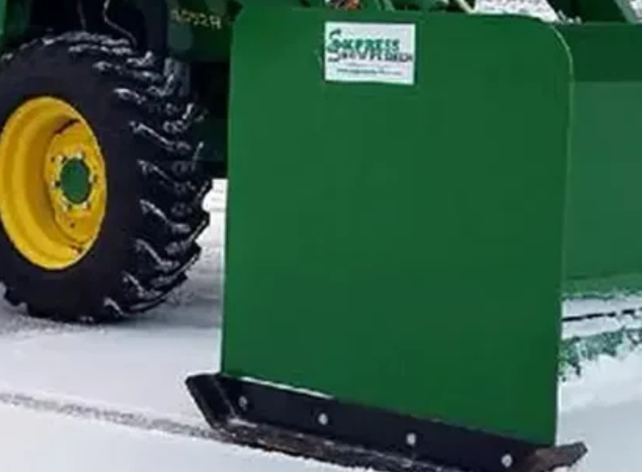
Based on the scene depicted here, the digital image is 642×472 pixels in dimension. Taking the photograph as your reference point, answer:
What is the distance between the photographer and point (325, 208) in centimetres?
441

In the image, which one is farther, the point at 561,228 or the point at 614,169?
the point at 614,169

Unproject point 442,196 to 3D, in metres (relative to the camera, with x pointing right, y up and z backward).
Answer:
(0.26, 0.08, -4.21)

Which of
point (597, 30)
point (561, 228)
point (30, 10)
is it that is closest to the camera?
point (561, 228)

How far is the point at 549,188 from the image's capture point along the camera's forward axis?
4.04 m

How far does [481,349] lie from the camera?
13.6 ft

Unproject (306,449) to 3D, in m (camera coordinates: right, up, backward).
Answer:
(-0.03, -0.47, -4.38)

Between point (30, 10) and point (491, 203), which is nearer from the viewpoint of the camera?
point (491, 203)

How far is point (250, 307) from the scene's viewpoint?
4.55 meters

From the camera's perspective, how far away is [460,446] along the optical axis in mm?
4165

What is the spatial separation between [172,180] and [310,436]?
1.39m

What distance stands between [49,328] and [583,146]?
5.74ft

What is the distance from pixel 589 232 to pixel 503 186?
97 centimetres

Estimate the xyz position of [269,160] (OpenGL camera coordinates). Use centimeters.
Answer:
(-12, 17, -452)

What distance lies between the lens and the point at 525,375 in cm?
408

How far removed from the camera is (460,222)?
13.7 feet

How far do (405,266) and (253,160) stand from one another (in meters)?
0.49

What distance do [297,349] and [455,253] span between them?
48cm

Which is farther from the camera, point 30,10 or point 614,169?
point 30,10

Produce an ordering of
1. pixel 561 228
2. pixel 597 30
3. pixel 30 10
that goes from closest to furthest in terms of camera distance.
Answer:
1. pixel 561 228
2. pixel 597 30
3. pixel 30 10

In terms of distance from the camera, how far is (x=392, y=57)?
4283mm

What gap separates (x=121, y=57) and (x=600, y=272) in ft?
5.15

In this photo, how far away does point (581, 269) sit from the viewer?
5001mm
